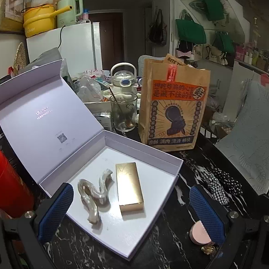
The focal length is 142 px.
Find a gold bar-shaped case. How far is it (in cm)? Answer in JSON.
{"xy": [130, 188], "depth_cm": 25.8}
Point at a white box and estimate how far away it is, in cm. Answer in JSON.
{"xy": [149, 153], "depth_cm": 33.2}
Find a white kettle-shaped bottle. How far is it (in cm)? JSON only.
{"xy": [123, 79], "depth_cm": 45.5}
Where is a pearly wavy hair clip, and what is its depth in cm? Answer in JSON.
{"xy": [94, 195], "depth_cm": 25.0}
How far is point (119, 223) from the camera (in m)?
0.238
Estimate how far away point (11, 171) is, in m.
0.203
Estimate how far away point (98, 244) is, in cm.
20.8
